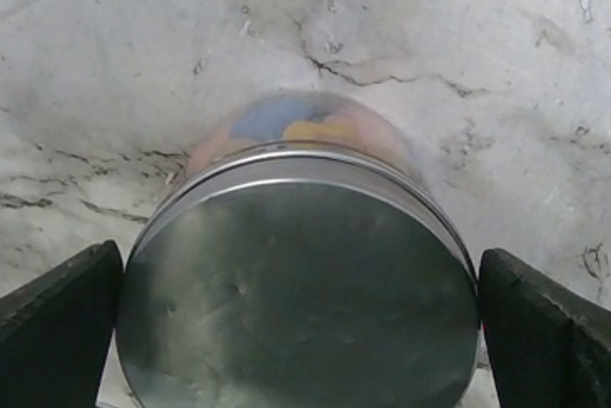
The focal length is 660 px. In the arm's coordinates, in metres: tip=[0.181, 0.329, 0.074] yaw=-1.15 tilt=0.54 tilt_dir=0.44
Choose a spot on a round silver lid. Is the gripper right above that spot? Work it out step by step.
Round silver lid: pixel (297, 315)
Going straight down, the gripper lands at: (301, 267)
Error right in the image ≈ -0.001 m
Error up in the image ≈ -0.007 m
Image right, in the arm's axes = (cos(yaw), sin(yaw)) = (cos(-1.15), sin(-1.15)) = (0.408, -0.913)
Image up, in the arm's axes = (-sin(yaw), cos(yaw)) = (0.913, 0.408)
Move = error right · image right + error up · image up = -0.001 · (0.408, -0.913) + (-0.007) · (0.913, 0.408) = (-0.007, -0.002) m
New position = tip + move = (0.181, 0.329) + (-0.007, -0.002) = (0.174, 0.327) m
Distance to move = √((-0.007)² + (-0.002)²) = 0.007 m
Lined up (within 0.02 m)? 0.007 < 0.02, so yes
